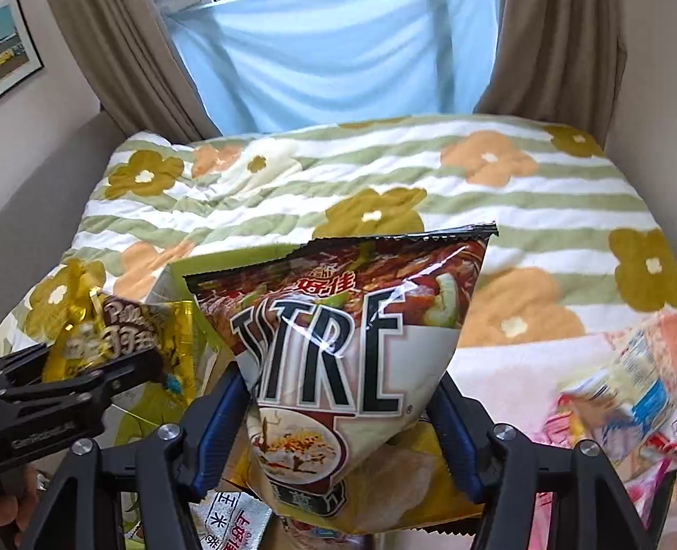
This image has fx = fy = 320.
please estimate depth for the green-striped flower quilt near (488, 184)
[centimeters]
70 cm
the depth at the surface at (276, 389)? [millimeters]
86 mm
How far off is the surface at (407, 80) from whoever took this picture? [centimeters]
107 cm
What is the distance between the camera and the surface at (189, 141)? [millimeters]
1140 mm
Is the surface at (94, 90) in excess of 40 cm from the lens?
Yep
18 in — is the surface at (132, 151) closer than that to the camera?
Nope
